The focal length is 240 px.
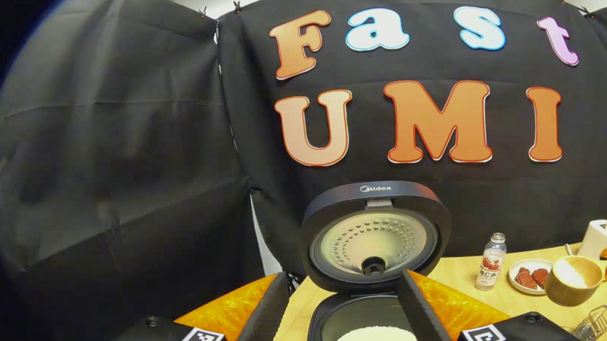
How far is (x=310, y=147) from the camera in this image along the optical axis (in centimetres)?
99.9

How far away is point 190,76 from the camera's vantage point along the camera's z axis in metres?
0.907

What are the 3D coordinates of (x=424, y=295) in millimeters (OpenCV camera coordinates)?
(61, 75, 97)

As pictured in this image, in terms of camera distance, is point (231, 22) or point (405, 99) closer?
point (405, 99)

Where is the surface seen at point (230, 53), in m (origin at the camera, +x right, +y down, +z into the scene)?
(-0.413, -0.708, 1.103)

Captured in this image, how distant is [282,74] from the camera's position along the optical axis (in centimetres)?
99.0

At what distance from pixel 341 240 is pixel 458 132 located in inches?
23.89

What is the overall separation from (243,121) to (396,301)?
106.1 cm

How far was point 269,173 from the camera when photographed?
1164 mm

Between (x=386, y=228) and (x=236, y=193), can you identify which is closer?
(x=386, y=228)

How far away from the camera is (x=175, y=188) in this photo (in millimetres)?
759

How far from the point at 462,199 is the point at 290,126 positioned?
2.532ft

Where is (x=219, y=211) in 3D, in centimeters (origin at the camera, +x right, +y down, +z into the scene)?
(-36.4, 19.1, 96.3)

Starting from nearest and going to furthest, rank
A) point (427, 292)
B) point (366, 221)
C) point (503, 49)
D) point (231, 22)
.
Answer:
point (427, 292)
point (366, 221)
point (503, 49)
point (231, 22)

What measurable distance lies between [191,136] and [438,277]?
106.3 centimetres

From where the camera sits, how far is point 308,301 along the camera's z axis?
23.79 inches

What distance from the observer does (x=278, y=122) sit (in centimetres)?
109.4

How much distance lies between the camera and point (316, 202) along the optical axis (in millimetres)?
334

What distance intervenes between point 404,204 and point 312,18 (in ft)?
3.344

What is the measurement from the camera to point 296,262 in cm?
120.9

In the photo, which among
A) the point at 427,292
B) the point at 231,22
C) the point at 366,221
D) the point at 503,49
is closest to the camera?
the point at 427,292

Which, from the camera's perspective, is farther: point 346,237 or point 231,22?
point 231,22

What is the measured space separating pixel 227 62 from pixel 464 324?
1363 millimetres
